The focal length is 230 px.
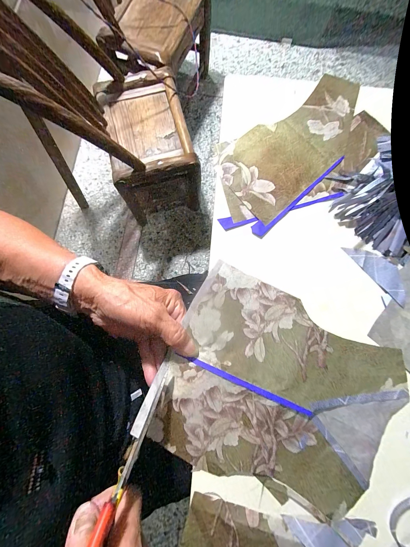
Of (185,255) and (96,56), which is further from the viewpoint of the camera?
(185,255)

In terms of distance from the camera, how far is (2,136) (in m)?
0.68

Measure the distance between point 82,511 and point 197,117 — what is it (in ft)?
4.04

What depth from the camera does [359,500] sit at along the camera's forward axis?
0.23 meters

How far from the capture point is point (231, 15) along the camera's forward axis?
103.0cm

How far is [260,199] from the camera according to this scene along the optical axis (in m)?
0.28

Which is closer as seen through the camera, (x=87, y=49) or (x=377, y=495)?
(x=377, y=495)

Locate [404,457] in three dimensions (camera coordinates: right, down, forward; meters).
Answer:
(0.206, 0.190, 0.235)

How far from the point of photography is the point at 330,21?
41.38 inches

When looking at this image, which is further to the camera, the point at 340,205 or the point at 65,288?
the point at 340,205

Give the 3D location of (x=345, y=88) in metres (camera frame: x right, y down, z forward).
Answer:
(0.187, -0.246, 0.304)

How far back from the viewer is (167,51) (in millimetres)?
735

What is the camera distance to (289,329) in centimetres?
25.1

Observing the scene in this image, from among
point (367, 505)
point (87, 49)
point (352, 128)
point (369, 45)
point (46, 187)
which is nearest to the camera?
point (367, 505)

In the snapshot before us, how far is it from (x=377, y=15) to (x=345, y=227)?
153.7 cm

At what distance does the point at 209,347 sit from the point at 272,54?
1402 millimetres

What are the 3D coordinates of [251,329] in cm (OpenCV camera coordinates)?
(5.1, 6.3, 25.4)

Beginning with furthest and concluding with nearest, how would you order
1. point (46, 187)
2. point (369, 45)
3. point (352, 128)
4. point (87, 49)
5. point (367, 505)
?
point (369, 45) → point (46, 187) → point (87, 49) → point (352, 128) → point (367, 505)

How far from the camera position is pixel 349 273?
270 millimetres

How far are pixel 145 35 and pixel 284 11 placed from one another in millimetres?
778

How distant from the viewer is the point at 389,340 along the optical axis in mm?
254

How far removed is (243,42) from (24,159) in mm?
1079

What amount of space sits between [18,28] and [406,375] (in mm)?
862
